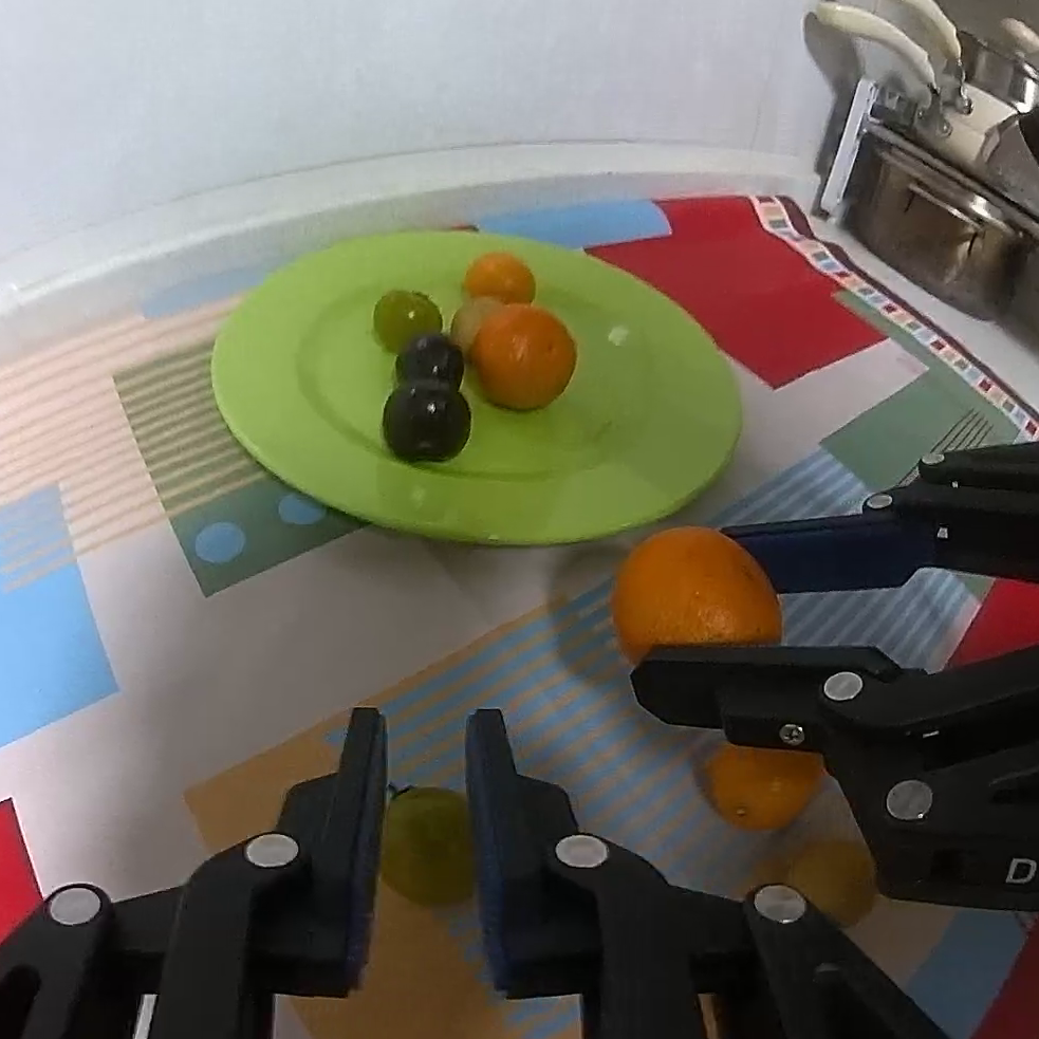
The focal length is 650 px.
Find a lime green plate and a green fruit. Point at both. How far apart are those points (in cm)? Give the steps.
Lime green plate: at (641, 429), depth ~ 24.1 cm
Green fruit: at (406, 315), depth ~ 25.1 cm
Offset in the image plane ~ 10.4 cm
Depth offset = 25.1 - 24.1 = 1.0 cm
Straight-line distance = sqrt(offset in the image plane**2 + depth offset**2) = sqrt(10.4**2 + 1.0**2) = 10.4 cm
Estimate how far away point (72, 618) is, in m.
0.184
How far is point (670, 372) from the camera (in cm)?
26.0
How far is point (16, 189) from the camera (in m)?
0.205
